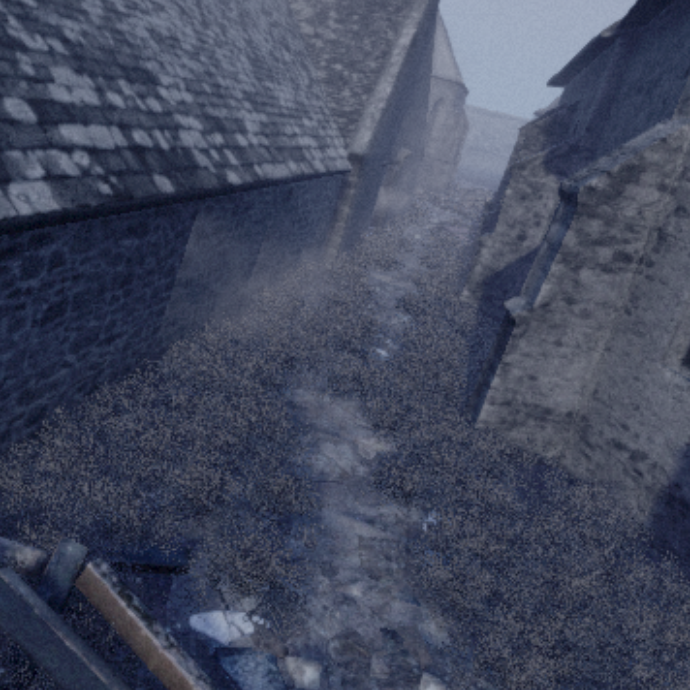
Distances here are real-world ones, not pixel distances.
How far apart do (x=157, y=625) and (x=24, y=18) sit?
608 centimetres

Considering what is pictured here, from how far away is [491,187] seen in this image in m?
64.9

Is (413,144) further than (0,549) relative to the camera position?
Yes

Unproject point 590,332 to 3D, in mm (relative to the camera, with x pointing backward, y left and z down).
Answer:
(-9136, -3402, -242)

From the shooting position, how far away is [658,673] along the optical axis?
6276mm

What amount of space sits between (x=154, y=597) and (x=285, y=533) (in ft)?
4.95

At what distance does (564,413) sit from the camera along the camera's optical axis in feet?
31.5

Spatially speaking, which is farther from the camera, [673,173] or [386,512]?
[673,173]

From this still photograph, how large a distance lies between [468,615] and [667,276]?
16.8 feet

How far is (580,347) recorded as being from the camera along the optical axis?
9212 mm

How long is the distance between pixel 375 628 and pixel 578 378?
5075 millimetres

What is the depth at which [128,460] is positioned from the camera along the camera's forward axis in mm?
6662

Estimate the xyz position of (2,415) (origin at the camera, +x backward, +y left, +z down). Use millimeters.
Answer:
(-5879, 3359, 673)

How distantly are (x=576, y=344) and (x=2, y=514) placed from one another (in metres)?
7.48

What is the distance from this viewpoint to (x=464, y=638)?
6.02 m

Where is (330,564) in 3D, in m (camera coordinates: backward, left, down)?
(-6.49, 0.18, 2.15)

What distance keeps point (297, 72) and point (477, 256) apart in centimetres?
677

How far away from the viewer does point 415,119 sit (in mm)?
24244

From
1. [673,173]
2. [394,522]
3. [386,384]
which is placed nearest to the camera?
[394,522]

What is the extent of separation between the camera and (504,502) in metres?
7.91

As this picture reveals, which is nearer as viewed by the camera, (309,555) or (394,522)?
(309,555)

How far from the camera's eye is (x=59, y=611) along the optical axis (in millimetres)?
4593

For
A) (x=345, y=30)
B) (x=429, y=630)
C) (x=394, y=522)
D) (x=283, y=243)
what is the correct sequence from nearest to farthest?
(x=429, y=630)
(x=394, y=522)
(x=283, y=243)
(x=345, y=30)
